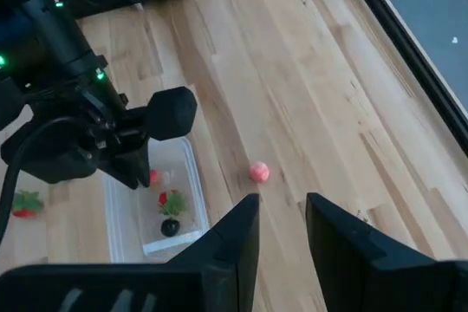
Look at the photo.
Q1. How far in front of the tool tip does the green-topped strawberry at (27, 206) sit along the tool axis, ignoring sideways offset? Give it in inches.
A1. Approx. 9.9 inches.

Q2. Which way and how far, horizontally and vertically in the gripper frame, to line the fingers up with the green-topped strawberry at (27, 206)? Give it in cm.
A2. Move 34.1 centimetres left and 14.9 centimetres down.

